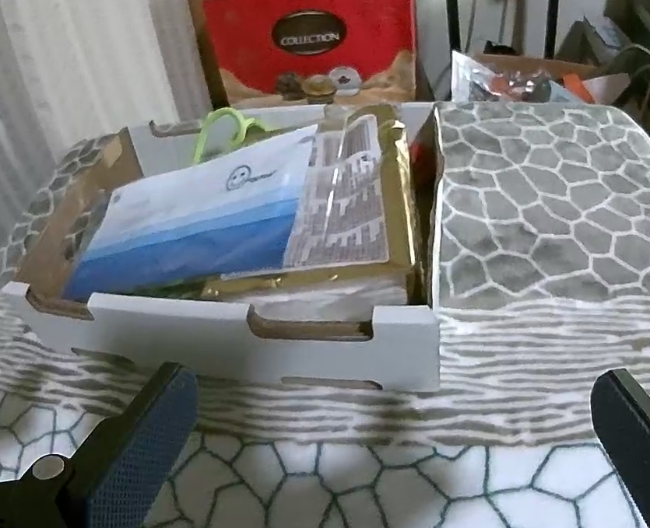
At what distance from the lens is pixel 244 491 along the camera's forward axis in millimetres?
209

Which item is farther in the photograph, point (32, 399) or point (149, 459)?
point (32, 399)

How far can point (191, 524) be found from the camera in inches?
7.84

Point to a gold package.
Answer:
[384, 194]

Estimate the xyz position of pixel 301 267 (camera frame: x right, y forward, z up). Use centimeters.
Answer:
(-1.0, 21.0, -0.2)

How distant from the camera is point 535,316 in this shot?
0.821 feet

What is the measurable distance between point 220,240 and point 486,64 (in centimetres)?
70.0

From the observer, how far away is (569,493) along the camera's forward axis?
17.7cm

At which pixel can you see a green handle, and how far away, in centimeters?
(224, 125), 29.7 centimeters

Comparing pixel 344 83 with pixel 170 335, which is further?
pixel 344 83

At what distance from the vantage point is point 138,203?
30.8 centimetres

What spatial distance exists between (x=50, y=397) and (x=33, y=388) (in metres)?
0.021

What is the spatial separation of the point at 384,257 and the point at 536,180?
0.193m

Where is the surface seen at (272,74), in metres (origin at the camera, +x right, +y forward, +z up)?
(-0.093, 0.742, 0.307)

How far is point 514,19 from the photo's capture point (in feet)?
3.285

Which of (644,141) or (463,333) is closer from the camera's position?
(463,333)

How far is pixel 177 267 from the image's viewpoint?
0.787ft

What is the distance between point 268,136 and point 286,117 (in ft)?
0.155

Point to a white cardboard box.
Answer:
(267, 347)

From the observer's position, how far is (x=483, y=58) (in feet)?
2.484
